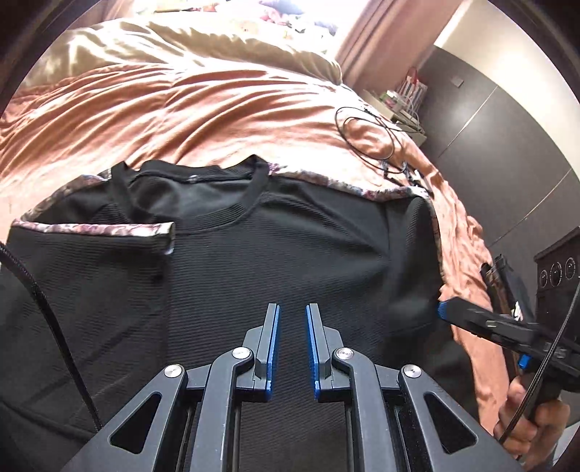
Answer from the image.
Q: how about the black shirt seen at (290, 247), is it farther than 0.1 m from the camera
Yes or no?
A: yes
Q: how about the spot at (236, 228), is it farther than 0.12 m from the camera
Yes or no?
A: yes
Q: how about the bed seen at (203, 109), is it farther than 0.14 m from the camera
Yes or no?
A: yes
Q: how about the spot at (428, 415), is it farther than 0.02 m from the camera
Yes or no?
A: yes
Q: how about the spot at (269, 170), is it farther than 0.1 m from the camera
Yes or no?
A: yes
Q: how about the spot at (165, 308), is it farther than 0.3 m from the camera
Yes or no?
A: no
